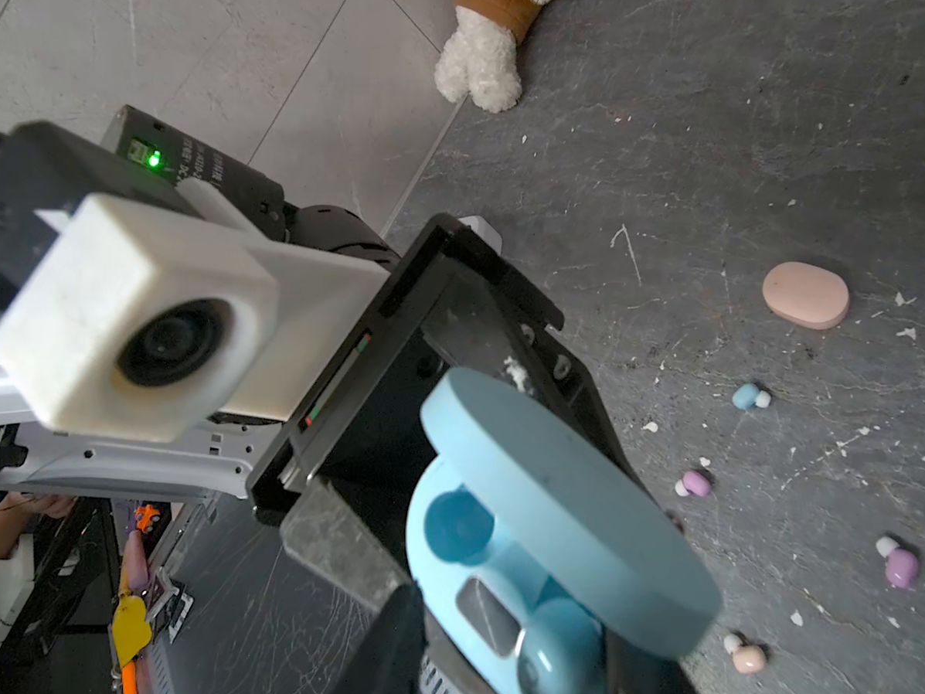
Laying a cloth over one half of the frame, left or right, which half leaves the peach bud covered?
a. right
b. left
a
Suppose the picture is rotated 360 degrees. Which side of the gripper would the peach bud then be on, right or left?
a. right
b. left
a
